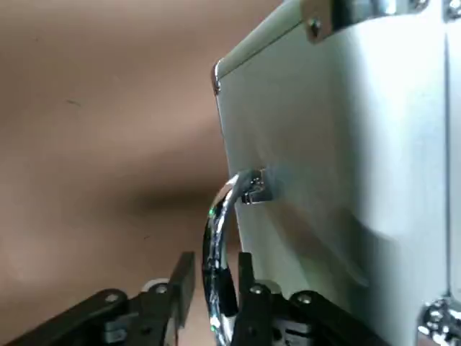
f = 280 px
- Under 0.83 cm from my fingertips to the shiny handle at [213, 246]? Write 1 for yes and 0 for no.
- 0
